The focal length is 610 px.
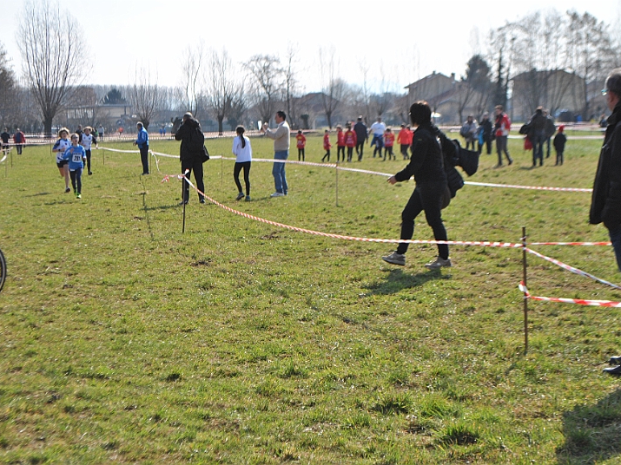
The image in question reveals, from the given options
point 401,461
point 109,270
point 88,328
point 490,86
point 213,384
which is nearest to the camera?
point 401,461

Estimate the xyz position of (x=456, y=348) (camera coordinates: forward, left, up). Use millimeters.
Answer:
(5712, -1365, -1085)

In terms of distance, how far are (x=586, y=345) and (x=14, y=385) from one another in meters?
4.91

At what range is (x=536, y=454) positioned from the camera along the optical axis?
3.82 metres

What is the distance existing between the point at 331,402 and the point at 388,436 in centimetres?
66

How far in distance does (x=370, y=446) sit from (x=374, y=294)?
3.64 m

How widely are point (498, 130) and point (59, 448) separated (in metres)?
20.5

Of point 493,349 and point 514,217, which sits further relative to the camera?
point 514,217

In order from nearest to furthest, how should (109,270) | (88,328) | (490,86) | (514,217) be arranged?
(88,328), (109,270), (514,217), (490,86)

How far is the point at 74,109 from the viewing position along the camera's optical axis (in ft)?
256

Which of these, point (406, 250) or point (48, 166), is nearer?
point (406, 250)

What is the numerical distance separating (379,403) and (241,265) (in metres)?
4.83

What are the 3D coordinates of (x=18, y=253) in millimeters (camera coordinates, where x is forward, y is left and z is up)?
(9954, 4781, -349)

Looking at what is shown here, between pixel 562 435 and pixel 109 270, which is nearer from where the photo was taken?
pixel 562 435

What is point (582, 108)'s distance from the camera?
7584 cm

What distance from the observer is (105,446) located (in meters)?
3.91

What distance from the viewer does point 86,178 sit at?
22618 millimetres

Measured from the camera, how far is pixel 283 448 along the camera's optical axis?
13.0 feet

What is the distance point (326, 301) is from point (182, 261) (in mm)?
3011

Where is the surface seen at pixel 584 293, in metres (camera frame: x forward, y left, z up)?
(7.14, -3.20, -0.72)

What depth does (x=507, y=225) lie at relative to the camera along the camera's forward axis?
1129cm

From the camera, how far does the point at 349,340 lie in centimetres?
599

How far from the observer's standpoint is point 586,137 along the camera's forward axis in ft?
116
